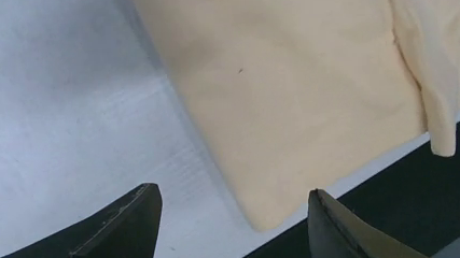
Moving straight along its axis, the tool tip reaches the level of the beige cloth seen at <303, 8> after 0.138 m.
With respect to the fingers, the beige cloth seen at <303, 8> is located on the right.
